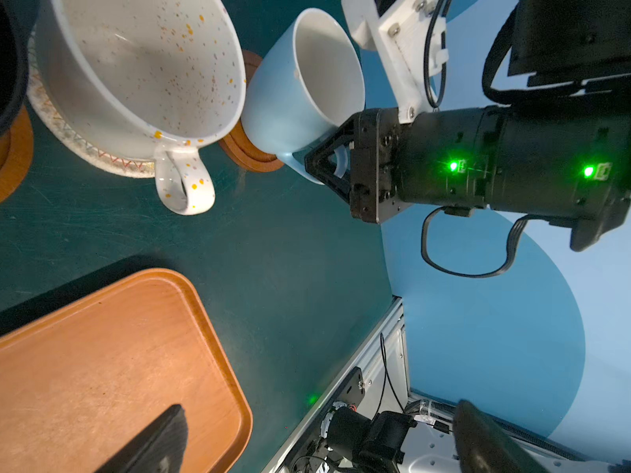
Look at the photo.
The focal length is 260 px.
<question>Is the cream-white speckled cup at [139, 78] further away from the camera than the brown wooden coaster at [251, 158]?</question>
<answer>No.</answer>
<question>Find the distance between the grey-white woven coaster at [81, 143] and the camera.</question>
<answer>18.8 cm.</answer>
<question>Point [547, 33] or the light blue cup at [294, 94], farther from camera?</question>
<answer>The light blue cup at [294, 94].</answer>
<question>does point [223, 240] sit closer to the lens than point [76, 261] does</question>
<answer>No.</answer>
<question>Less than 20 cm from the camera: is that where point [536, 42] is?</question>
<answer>Yes.</answer>
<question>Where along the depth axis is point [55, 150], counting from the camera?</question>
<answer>18.3 cm.</answer>
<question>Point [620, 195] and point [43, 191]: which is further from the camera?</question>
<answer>Point [43, 191].</answer>
